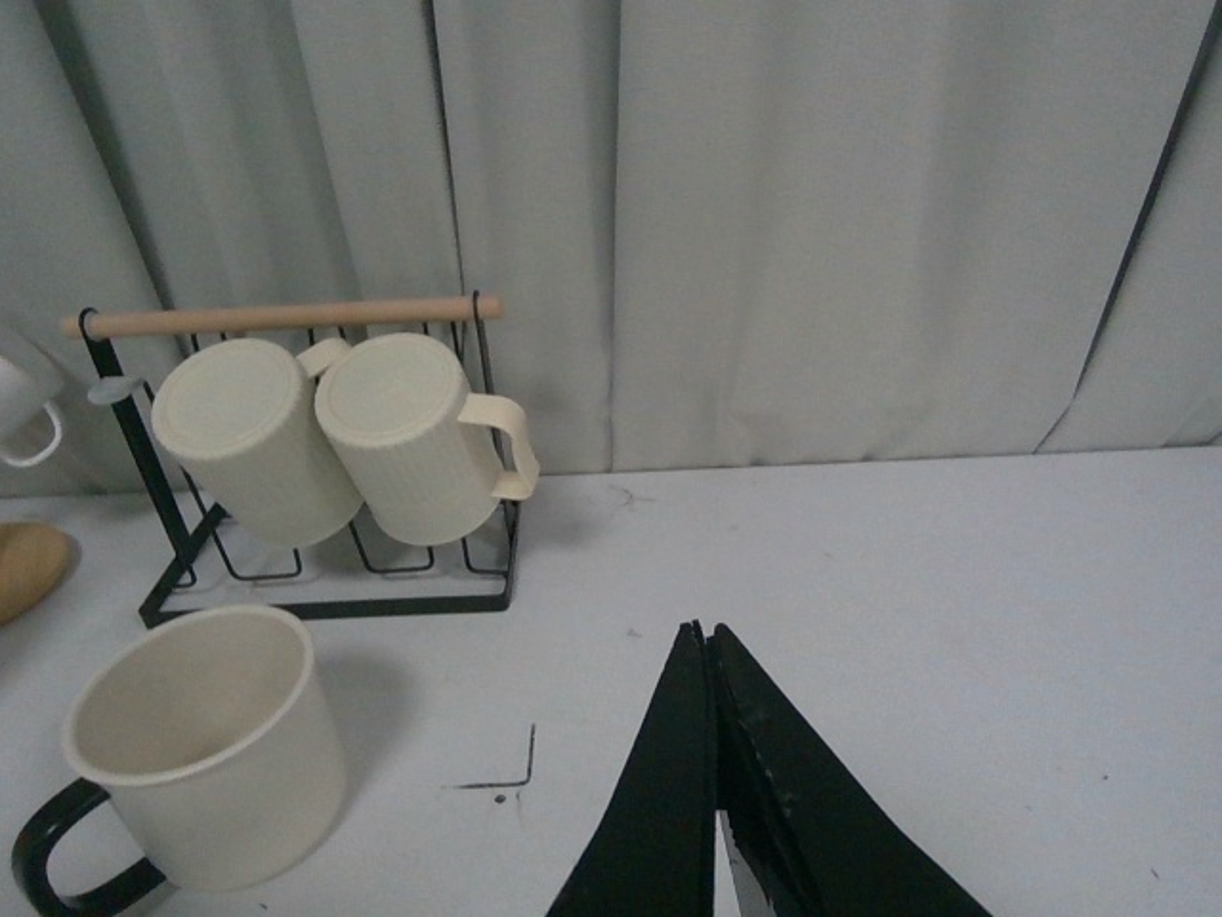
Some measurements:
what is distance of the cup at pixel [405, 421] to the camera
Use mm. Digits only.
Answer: 362
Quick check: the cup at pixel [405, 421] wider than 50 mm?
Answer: Yes.
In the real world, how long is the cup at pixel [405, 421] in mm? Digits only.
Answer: 115
